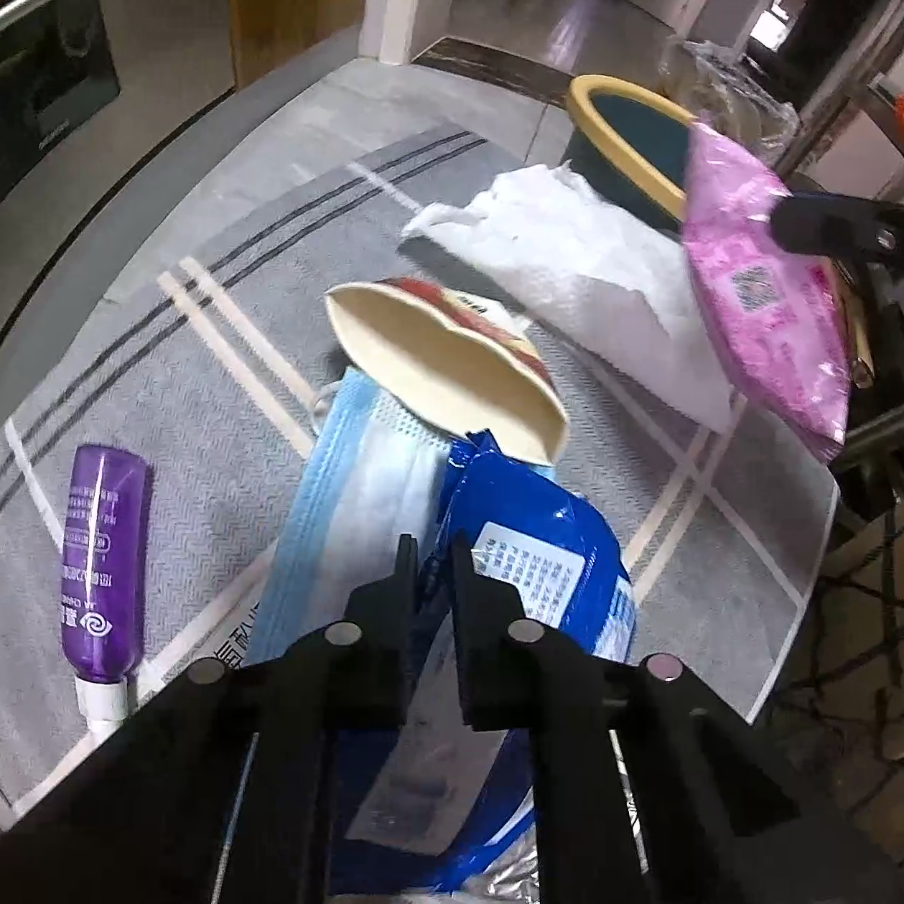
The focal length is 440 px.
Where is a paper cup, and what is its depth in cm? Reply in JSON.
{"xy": [436, 359], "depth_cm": 15.9}
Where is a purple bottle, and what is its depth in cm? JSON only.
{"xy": [102, 553], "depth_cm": 12.4}
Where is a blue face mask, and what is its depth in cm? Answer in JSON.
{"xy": [357, 488], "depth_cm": 14.5}
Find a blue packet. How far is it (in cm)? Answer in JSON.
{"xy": [536, 538], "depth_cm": 12.8}
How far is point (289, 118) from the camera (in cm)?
58.3
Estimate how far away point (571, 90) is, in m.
0.250
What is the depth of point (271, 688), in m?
0.062
